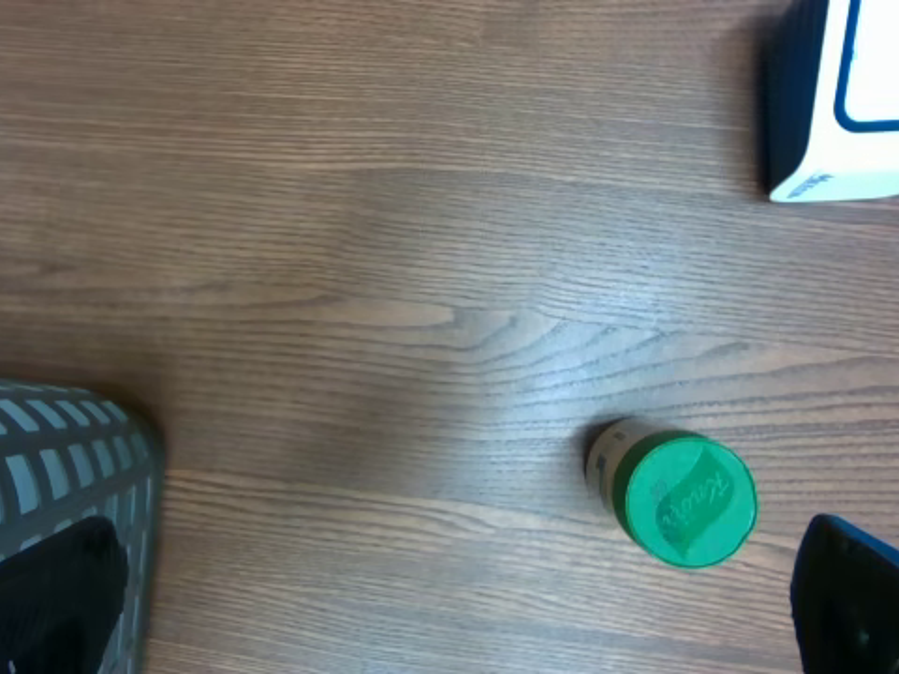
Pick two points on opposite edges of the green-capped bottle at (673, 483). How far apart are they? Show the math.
Real size ≈ 6.2 cm
Edges: (642, 548), (698, 435)
Size in pixels = sqrt((698 - 642)^2 + (548 - 435)^2) = 126 px
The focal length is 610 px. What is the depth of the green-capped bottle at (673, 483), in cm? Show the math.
Distance from the camera = focal length * real size / size in pixels = 610 * 6.2 / 126 = 30.0 cm
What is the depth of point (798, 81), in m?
0.337
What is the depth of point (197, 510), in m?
0.391
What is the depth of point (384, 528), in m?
0.387
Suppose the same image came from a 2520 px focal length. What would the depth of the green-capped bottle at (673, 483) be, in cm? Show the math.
Distance from the camera = focal length * real size / size in pixels = 2520 * 6.2 / 126 = 124.0 cm
